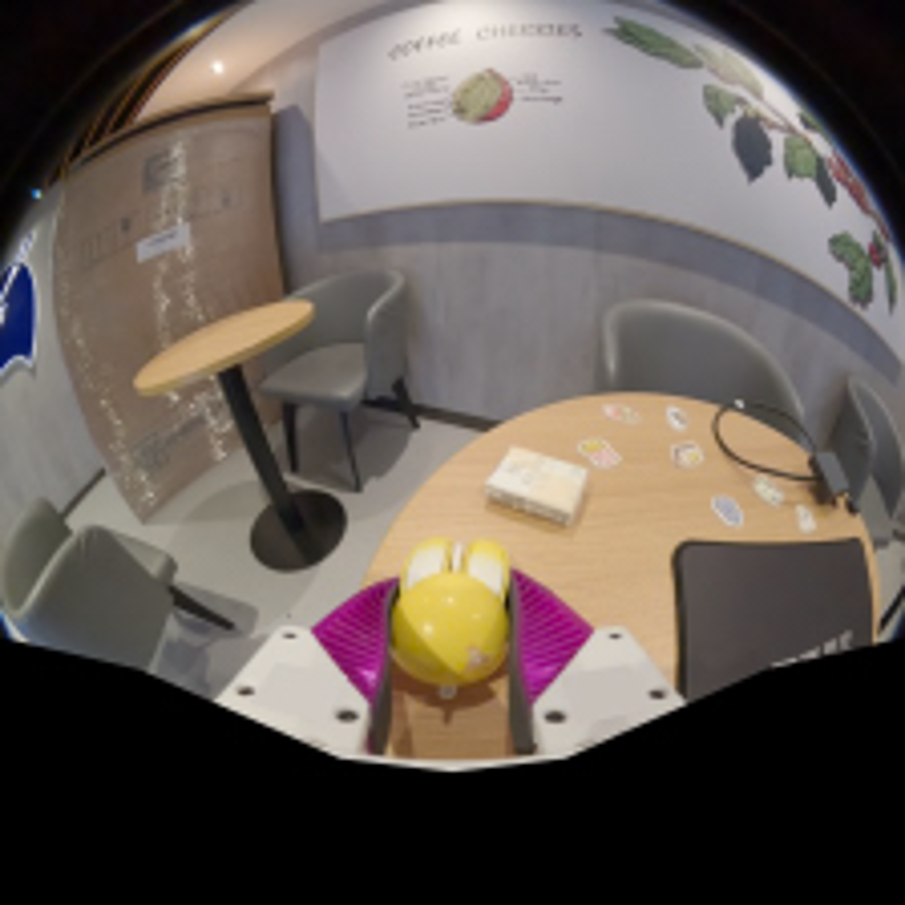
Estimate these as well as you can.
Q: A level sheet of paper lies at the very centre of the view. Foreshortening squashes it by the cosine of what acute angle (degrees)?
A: 52
